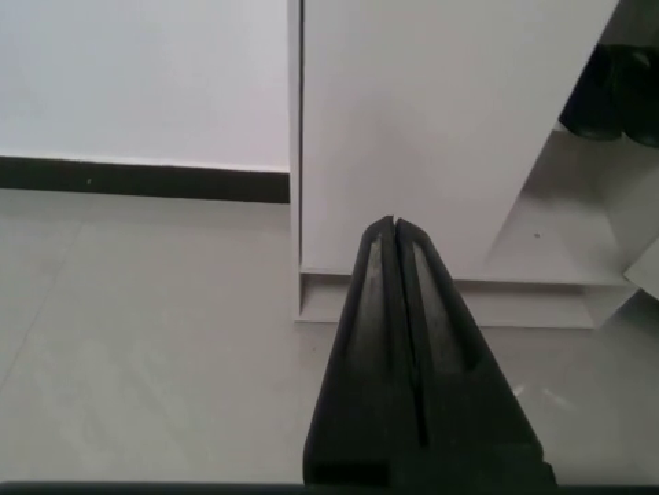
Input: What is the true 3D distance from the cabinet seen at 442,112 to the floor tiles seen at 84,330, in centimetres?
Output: 62.9 cm
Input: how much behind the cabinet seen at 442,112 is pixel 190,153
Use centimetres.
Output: 37.5 cm
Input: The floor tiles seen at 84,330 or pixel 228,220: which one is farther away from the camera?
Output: pixel 228,220
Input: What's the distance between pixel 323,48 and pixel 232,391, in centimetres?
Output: 50.1 cm
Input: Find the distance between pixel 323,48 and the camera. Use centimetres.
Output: 39.4 cm
